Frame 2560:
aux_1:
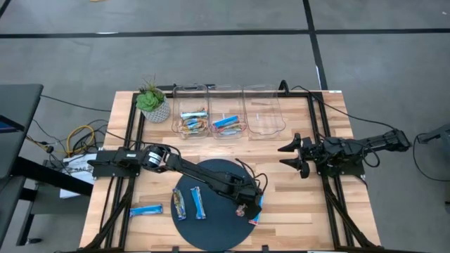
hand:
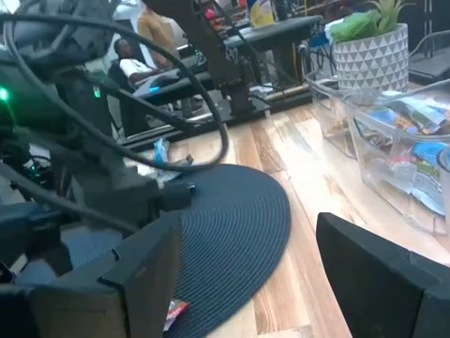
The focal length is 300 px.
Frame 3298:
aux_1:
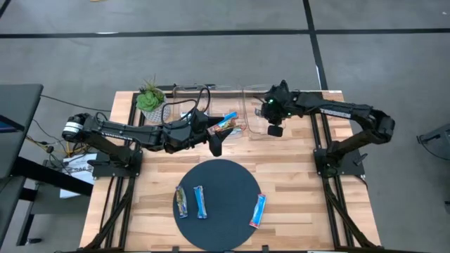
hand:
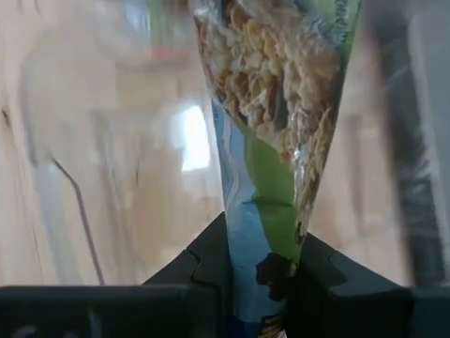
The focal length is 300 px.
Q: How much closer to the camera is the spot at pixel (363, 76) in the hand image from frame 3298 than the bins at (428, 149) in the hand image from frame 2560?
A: 6.9cm
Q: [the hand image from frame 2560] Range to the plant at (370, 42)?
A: 55.5cm
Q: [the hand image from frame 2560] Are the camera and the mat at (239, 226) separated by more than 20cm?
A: yep
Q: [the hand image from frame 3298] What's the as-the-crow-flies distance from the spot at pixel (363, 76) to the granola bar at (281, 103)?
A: 25.1cm
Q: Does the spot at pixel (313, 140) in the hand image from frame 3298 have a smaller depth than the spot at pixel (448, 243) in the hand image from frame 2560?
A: yep
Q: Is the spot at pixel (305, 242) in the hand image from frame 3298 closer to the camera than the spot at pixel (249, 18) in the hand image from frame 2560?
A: yep
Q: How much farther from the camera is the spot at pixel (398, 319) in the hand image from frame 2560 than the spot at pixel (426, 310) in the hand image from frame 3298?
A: 3.0cm
